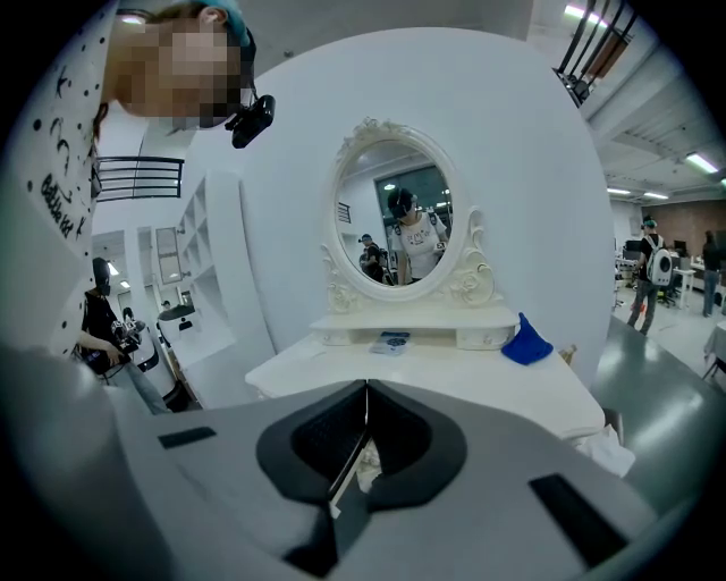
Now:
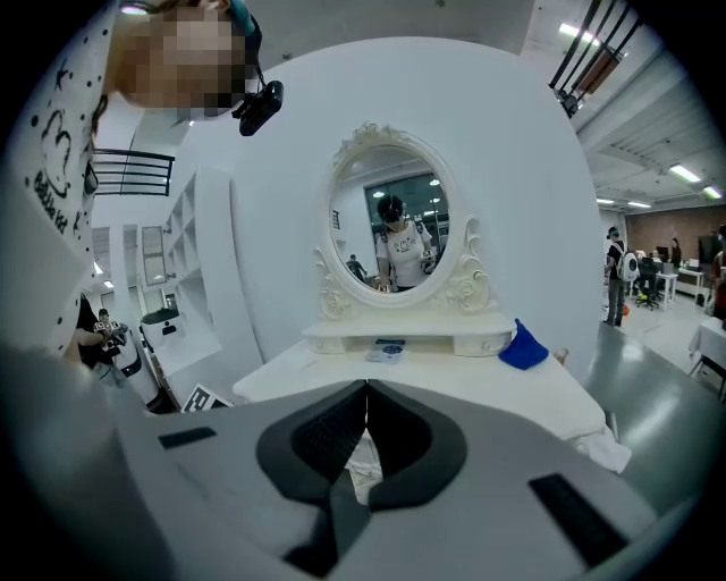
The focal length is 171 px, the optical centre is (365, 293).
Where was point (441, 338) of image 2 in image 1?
[444, 331]
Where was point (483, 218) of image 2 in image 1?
[487, 210]
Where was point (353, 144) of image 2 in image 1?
[355, 141]
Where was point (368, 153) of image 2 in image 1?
[371, 148]
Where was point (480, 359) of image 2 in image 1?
[482, 352]
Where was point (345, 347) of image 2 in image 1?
[351, 339]
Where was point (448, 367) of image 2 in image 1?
[449, 360]
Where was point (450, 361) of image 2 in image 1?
[453, 354]
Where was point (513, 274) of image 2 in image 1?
[518, 266]
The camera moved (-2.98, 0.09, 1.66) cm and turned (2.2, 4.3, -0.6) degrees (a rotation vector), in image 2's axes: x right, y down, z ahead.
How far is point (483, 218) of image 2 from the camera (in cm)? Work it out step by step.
In image 1: (487, 210)
Lens distortion: too large to triangulate
Depth by eye: about 46.5 cm
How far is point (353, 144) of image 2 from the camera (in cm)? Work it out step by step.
In image 1: (355, 141)
Lens distortion: too large to triangulate
Depth by eye: about 53.2 cm
